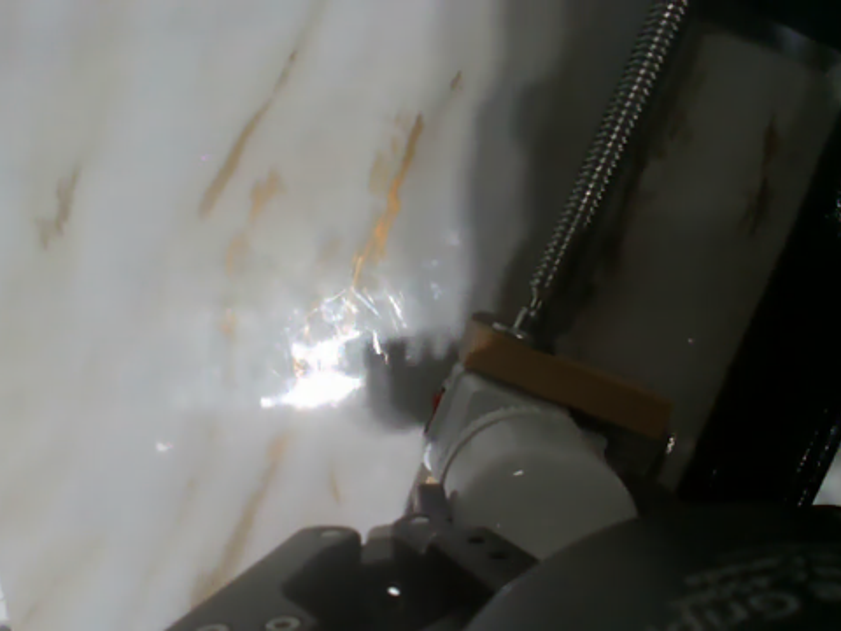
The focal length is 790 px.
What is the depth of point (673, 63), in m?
0.299
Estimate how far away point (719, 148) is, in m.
0.302
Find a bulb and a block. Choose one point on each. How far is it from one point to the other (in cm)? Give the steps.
Bulb: pixel (517, 482), depth ≈ 19.3 cm
Block: pixel (572, 381), depth ≈ 26.9 cm
Offset in the image plane ≈ 3.5 cm
Depth offset = 26.9 - 19.3 = 7.6 cm
Total distance = sqrt(offset in the image plane^2 + depth offset^2) = sqrt(3.5^2 + 7.6^2) = 8.4 cm
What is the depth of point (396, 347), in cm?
30.8
